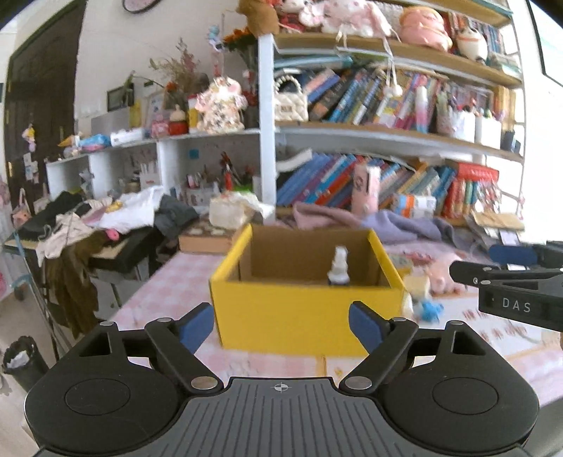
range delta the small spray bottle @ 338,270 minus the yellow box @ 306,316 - 3.1 inches.
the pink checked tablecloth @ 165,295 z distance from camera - 18.4 inches.
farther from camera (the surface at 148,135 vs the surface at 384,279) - The surface at 148,135.
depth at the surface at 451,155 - 34.2 inches.
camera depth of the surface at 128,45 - 33.3 inches.
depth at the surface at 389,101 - 27.7 inches.
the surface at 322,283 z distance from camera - 20.1 inches.
